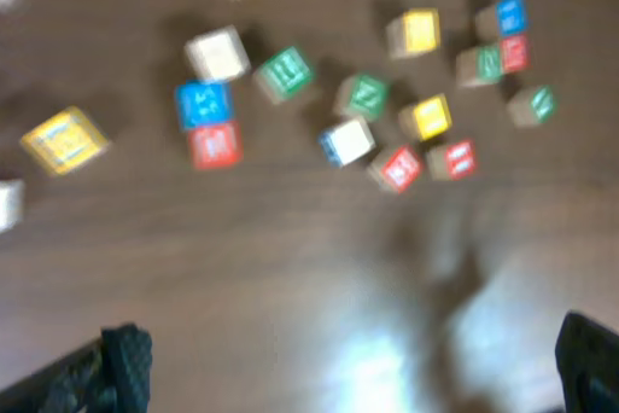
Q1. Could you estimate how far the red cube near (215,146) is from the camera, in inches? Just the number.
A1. 11.6

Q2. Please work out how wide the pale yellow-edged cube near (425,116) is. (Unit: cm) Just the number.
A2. 4.5

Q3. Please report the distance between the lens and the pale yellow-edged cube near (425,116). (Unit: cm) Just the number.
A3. 36.3

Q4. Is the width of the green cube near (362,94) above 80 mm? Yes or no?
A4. No

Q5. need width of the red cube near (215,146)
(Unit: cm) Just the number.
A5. 3.7

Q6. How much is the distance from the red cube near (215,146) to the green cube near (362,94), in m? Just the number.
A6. 0.131

